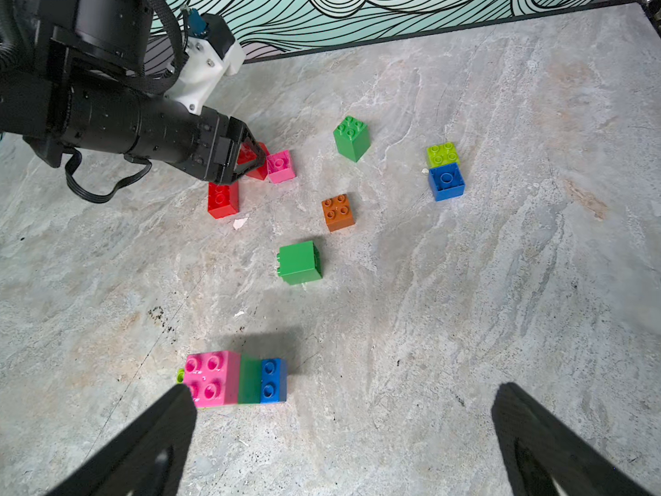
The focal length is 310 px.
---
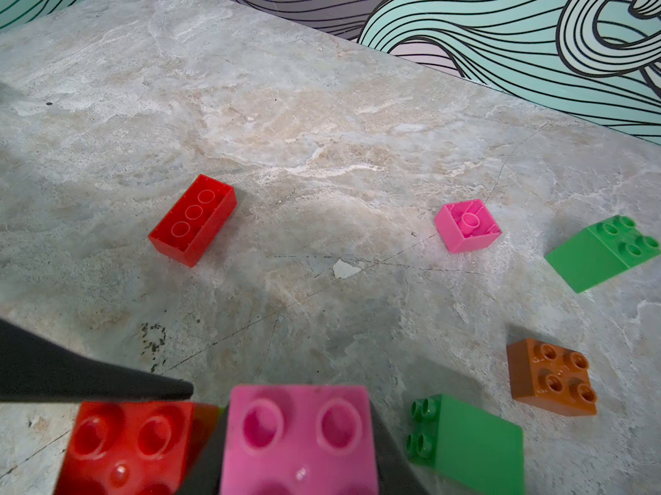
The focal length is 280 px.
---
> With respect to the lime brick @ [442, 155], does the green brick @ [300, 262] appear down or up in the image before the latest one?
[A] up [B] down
B
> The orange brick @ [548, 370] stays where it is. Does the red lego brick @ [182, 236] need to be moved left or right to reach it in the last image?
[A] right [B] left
A
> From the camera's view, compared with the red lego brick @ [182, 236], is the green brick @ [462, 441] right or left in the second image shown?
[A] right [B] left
A
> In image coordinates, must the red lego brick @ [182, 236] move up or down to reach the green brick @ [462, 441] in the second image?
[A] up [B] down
B
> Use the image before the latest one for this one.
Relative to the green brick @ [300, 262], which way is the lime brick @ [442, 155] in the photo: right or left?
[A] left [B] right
B
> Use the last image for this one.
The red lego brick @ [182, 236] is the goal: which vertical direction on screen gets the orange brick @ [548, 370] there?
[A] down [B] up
B
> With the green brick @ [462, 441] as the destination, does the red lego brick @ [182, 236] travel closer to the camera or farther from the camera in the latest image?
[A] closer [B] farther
A
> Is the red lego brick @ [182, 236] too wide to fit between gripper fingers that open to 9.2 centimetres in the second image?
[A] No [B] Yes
A
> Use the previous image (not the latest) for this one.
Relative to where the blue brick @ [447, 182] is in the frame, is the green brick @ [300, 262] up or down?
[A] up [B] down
B
